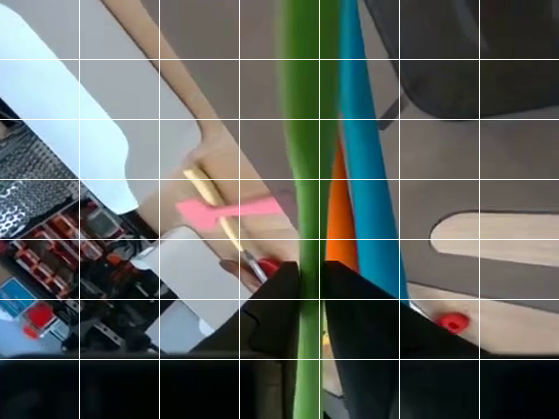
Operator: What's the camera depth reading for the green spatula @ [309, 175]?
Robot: About 0.087 m
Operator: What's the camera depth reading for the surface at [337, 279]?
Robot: About 0.092 m
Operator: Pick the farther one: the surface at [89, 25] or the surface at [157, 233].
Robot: The surface at [157, 233]
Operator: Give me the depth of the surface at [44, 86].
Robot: About 0.355 m
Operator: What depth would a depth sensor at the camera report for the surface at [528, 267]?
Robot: About 0.201 m
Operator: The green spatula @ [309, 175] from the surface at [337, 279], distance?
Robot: About 0.027 m
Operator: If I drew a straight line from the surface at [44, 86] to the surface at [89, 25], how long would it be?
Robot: About 0.115 m
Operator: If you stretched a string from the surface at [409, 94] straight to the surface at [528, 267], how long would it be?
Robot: About 0.113 m
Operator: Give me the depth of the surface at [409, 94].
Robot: About 0.178 m
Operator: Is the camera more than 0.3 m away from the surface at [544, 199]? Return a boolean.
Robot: False
